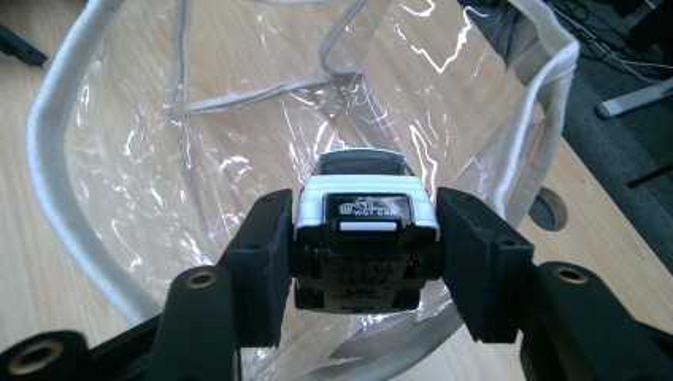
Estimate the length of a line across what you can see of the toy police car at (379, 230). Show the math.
Actual span ≈ 3.9 cm
Edges: (294, 230), (438, 230)
Apparent span = 438 − 294 = 144 px
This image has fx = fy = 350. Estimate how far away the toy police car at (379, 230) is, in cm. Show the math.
Depth = focal length × actual span ÷ apparent span = 350 × 3.9 ÷ 144 = 9.5 cm
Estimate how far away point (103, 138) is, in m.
0.294
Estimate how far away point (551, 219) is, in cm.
35.5
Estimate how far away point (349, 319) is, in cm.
26.9
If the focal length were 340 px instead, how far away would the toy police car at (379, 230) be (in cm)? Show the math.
Depth = focal length × actual span ÷ apparent span = 340 × 3.9 ÷ 144 = 9.2 cm
